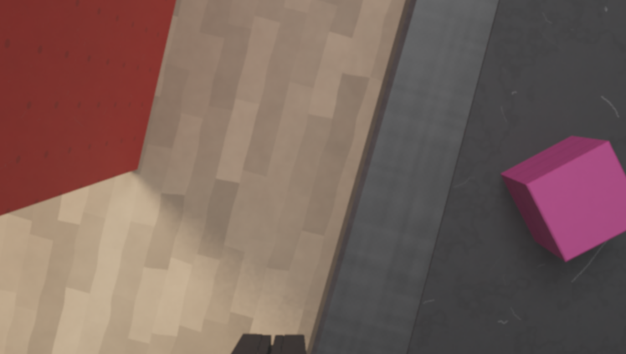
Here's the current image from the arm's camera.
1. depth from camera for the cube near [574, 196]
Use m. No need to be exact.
0.18
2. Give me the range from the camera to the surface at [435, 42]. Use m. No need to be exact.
0.20
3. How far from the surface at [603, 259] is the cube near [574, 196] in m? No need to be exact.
0.05
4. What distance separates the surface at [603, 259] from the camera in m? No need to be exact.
0.21
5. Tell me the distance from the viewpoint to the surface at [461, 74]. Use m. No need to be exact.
0.20
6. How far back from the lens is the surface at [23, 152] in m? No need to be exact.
0.54
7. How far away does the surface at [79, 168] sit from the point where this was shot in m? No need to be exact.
0.68
